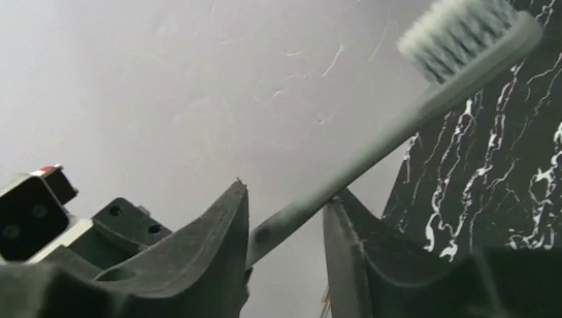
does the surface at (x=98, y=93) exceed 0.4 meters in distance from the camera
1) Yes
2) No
1
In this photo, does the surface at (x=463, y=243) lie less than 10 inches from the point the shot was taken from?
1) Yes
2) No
2
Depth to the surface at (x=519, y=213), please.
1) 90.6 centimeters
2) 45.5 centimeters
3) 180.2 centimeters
2
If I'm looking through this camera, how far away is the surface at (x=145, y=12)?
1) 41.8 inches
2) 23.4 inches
2
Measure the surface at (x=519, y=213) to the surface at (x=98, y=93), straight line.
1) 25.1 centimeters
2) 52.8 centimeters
2
